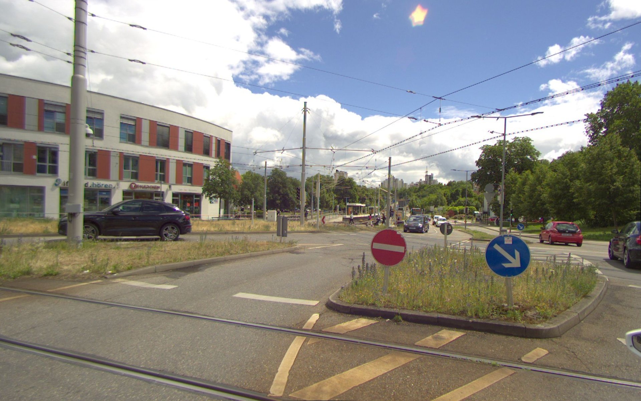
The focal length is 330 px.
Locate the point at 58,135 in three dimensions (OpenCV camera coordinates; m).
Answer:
(-25.67, -6.26, 31.92)

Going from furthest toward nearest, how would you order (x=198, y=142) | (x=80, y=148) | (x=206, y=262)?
(x=198, y=142) → (x=80, y=148) → (x=206, y=262)

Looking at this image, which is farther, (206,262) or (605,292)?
(206,262)

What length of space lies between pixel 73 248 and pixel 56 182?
2983 cm

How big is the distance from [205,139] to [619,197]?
4609 centimetres

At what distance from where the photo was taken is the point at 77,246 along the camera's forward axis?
920 centimetres

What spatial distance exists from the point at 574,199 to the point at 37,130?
56011 mm

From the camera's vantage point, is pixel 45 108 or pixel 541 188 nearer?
pixel 45 108

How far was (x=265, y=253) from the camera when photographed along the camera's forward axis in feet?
34.8

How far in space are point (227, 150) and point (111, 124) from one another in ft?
57.6

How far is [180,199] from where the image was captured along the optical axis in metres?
41.9

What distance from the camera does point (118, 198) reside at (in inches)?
1402

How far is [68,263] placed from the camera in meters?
7.87

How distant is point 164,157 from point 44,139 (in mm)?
11158

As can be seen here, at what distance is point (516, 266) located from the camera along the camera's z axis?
4.64m

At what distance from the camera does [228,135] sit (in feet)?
166

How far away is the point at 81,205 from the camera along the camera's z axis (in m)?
9.43

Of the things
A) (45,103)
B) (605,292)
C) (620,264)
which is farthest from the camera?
(45,103)

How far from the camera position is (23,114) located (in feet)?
99.4

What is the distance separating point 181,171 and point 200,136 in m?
5.87

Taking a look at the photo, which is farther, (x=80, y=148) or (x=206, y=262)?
(x=80, y=148)

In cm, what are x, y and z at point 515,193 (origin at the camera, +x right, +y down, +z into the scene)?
(3273, -147, 5585)

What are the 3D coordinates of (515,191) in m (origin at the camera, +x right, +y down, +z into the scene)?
(32.58, -1.86, 55.65)
